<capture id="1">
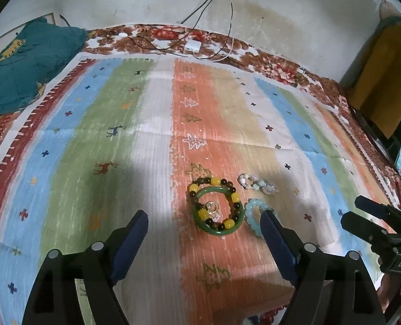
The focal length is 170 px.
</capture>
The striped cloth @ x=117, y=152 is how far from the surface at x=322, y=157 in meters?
0.501
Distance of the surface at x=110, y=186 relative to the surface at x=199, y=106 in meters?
0.269
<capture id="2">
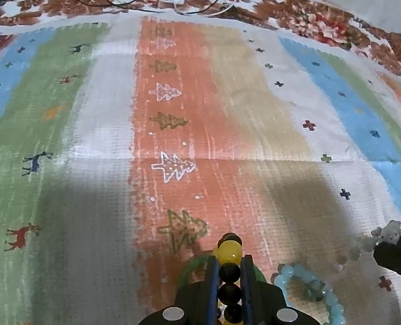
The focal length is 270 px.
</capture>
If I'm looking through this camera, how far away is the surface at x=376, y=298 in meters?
0.191
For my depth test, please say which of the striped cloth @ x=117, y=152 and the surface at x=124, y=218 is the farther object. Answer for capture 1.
striped cloth @ x=117, y=152
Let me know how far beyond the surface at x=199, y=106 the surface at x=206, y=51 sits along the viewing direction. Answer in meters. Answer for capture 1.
0.283
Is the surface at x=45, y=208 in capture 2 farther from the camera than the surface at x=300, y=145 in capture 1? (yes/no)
no
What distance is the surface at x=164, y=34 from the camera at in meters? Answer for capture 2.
0.469
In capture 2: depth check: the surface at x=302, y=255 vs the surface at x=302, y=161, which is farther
surface at x=302, y=161
